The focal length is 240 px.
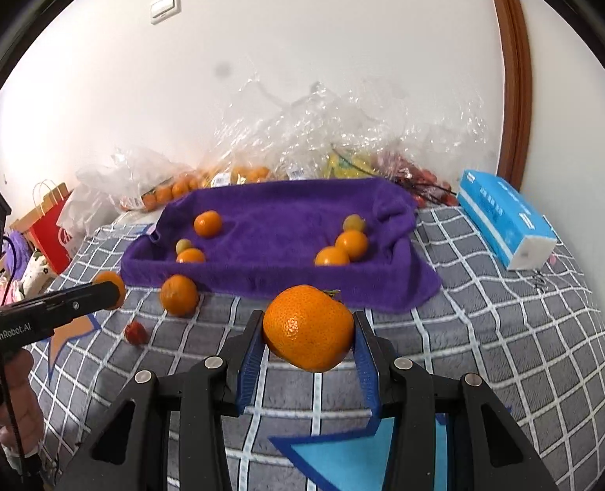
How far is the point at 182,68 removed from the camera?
15.33 inches

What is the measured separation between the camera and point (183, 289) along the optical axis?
214 millimetres

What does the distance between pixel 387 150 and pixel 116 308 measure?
401 millimetres

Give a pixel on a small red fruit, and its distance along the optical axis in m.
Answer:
(135, 332), 0.187 m

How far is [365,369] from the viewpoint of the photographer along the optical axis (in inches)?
3.21

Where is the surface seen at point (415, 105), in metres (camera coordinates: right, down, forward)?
(0.231, -0.294, 0.402)

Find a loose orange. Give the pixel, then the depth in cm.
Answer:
[179, 295], 21.1 cm

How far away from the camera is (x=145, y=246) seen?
0.280 m

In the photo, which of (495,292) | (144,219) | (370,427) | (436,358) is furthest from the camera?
(144,219)

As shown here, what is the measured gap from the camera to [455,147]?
1.226ft

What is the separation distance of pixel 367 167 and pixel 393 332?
284 millimetres

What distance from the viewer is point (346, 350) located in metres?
0.098

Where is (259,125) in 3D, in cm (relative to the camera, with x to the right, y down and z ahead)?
(-8.5, -23.5, 42.4)

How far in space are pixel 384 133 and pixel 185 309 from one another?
355mm

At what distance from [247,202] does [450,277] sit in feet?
1.041

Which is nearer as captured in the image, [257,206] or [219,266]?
[219,266]

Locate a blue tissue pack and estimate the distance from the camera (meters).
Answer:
(504,221), 0.209 meters

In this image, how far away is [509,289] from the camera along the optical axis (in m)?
0.183

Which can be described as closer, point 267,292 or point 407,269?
point 407,269

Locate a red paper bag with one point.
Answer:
(49,224)

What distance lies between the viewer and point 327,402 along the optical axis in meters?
0.142
